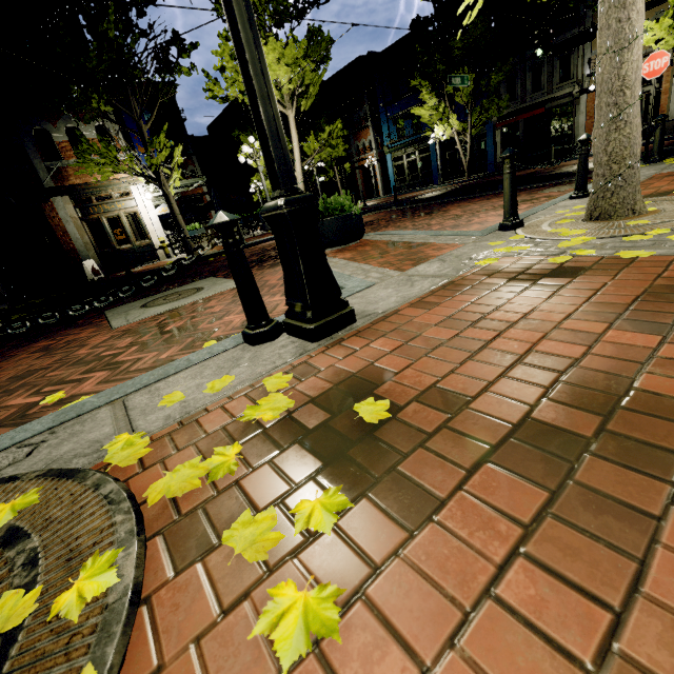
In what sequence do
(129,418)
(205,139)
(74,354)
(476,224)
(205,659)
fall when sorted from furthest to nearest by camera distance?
(205,139) → (476,224) → (74,354) → (129,418) → (205,659)

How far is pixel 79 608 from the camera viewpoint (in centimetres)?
85

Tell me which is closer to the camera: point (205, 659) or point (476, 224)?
point (205, 659)

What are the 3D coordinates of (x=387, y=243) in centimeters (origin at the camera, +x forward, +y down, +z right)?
(534, -148, 79)

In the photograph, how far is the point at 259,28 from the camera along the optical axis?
11656 millimetres

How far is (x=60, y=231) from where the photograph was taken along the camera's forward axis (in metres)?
13.0

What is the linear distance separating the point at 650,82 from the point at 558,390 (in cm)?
2663

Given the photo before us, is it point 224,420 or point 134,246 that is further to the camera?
point 134,246

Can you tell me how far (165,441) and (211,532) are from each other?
2.14ft

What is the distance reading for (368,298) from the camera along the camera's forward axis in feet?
9.09

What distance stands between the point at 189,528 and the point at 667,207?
4658 mm

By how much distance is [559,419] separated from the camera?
43.8 inches

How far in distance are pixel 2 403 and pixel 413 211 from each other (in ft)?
36.0

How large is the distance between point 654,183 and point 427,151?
28.0m

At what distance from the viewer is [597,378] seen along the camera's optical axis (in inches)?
50.0

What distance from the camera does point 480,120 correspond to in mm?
22297

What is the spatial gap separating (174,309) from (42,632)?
4619 mm

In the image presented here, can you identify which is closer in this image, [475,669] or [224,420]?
[475,669]

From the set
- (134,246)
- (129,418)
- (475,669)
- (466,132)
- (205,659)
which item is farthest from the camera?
(466,132)

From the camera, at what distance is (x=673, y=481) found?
0.86 m

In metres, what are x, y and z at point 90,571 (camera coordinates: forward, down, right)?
(0.94, 0.65, -0.69)

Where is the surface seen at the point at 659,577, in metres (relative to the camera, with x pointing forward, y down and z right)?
(0.67, 0.48, 0.65)

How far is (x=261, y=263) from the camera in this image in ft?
24.5
